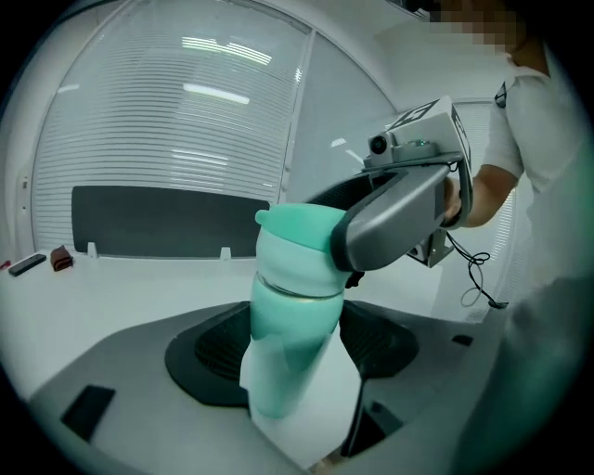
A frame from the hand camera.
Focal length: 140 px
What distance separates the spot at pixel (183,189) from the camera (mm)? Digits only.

397

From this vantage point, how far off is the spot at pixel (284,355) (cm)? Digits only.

6.9

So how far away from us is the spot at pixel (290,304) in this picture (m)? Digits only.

0.061

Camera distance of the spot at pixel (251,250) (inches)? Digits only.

23.1

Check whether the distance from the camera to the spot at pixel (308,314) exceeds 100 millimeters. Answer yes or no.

No.

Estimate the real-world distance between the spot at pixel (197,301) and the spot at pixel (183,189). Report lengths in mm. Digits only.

376

